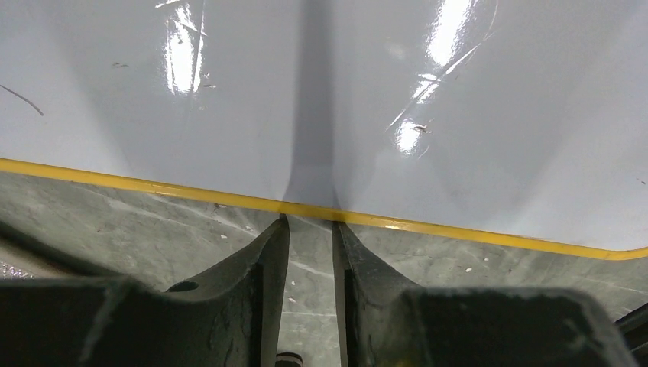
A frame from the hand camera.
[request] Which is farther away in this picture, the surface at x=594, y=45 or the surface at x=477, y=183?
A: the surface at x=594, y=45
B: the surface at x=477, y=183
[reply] B
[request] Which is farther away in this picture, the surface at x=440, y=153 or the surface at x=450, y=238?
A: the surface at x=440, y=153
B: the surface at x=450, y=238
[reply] B
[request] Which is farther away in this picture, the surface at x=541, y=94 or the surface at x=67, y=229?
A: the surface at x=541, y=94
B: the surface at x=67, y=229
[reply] B
